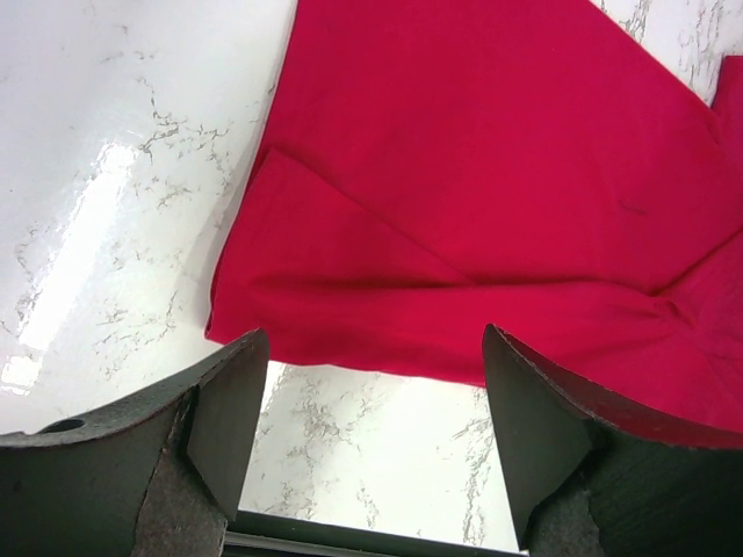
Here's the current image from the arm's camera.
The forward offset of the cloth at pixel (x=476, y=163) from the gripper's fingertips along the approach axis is 0.193 m.
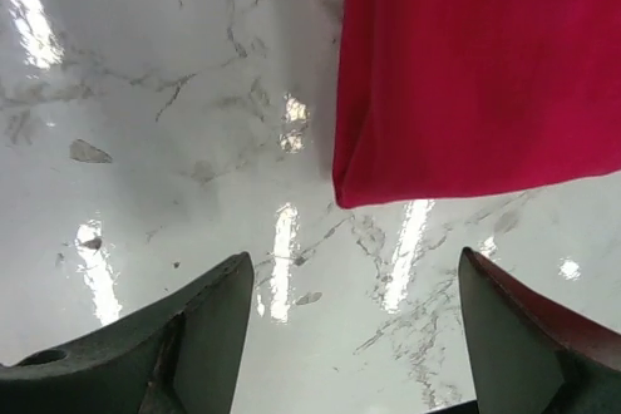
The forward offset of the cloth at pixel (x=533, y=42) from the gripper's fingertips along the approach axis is 0.036 m.
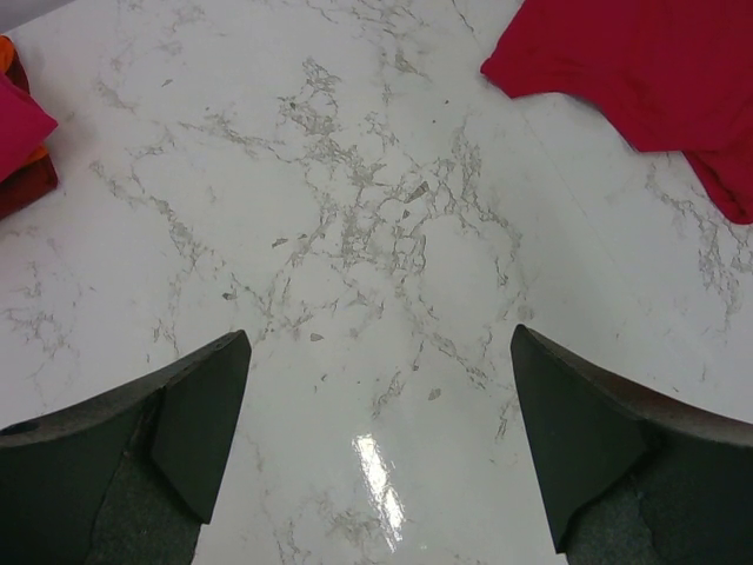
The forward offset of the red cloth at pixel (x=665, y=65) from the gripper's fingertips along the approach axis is 0.295 m.
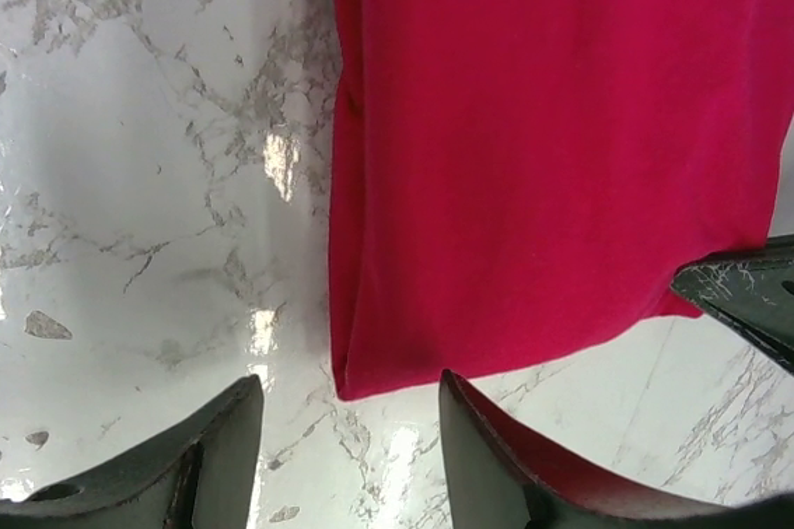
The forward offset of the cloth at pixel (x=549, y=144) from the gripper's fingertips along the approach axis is 0.051 m.
